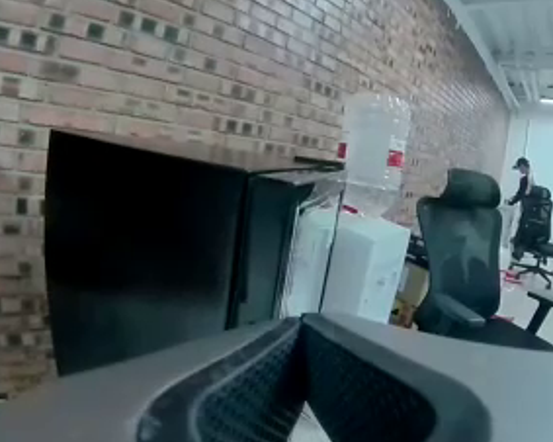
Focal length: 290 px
i need the depth for the surface at 215,247
[meters] Roughly is fine. Digits only.

0.30

i need the depth for the surface at 409,280
[meters] Roughly is fine. Digits only.

1.64

i need the depth for the surface at 288,83
[meters] Roughly is fine. Digits only.

1.08

